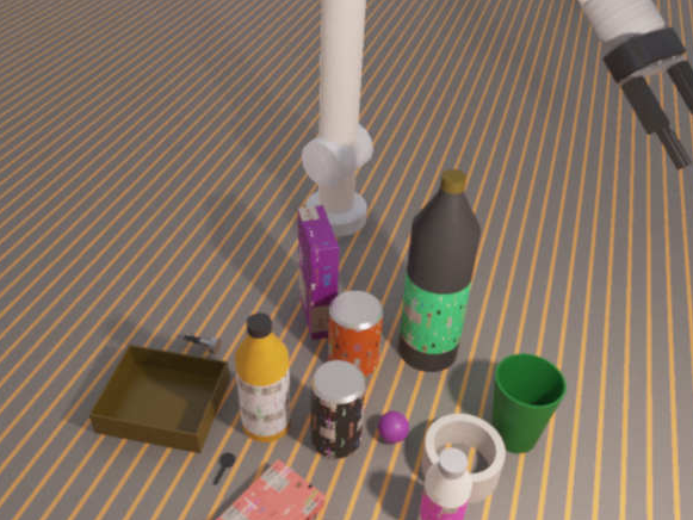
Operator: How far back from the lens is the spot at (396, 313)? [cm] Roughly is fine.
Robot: 109 cm.
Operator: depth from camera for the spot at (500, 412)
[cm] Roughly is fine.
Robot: 87 cm.
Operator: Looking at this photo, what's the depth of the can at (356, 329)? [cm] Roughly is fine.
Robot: 92 cm.
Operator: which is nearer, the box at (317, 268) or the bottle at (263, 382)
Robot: The bottle.
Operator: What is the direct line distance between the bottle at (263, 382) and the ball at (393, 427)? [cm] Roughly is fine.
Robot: 18 cm.
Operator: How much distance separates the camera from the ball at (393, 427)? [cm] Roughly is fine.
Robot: 89 cm.
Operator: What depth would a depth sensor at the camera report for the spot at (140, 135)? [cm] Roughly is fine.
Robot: 148 cm.
